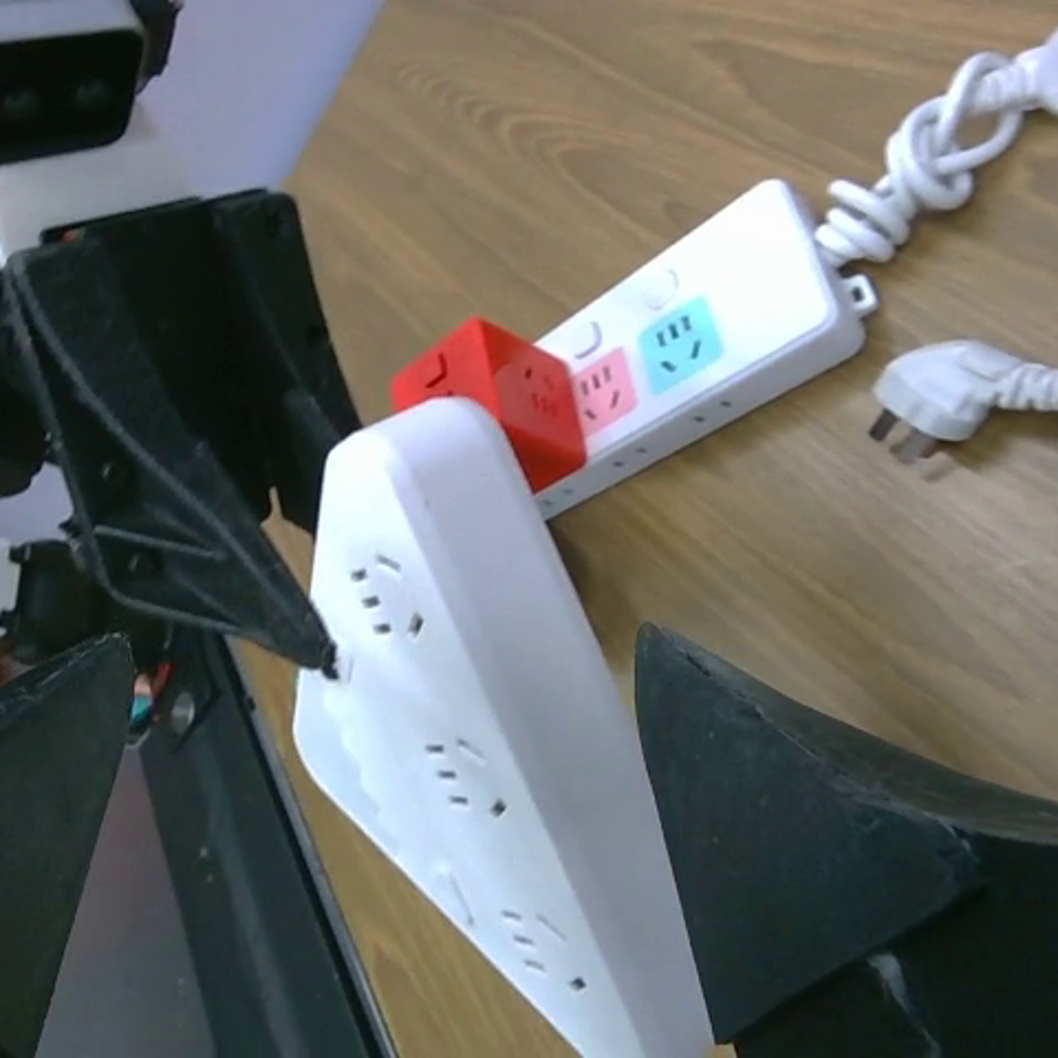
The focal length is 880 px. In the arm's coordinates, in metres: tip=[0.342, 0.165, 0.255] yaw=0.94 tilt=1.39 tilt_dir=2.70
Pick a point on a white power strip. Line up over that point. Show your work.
White power strip: at (732, 318)
Where the gripper would land: (513, 683)
Error right in the image ≈ -0.006 m (measured parallel to the ground, though from here the point appears right of the landing spot)
Error up in the image ≈ 0.179 m
Image right, in the arm's axes = (cos(yaw), sin(yaw)) = (cos(0.94), sin(0.94)) = (0.590, 0.808)
Image up, in the arm's axes = (-sin(yaw), cos(yaw)) = (-0.808, 0.590)
Move = error right × image right + error up × image up = -0.006 × (0.590, 0.808) + 0.179 × (-0.808, 0.590) = (-0.148, 0.101) m
Goal = tip + move = (0.342, 0.165) + (-0.148, 0.101) = (0.194, 0.266) m
Distance to move = √((-0.148)² + 0.101²) = 0.179 m
Lined up already (within 0.02 m)? 0.179 ≥ 0.02, so no
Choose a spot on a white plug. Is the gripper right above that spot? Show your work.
White plug: at (944, 386)
Where the gripper would land: (513, 683)
Error right in the image ≈ 0.057 m
Error up in the image ≈ 0.117 m
Image right, in the arm's axes = (cos(yaw), sin(yaw)) = (cos(0.94), sin(0.94)) = (0.590, 0.808)
Image up, in the arm's axes = (-sin(yaw), cos(yaw)) = (-0.808, 0.590)
Move = error right × image right + error up × image up = 0.057 × (0.590, 0.808) + 0.117 × (-0.808, 0.590) = (-0.061, 0.115) m
Goal = tip + move = (0.342, 0.165) + (-0.061, 0.115) = (0.281, 0.280) m
Distance to move = √((-0.061)² + 0.115²) = 0.130 m
Lined up (within 0.02 m)? 0.130 ≥ 0.02, so no
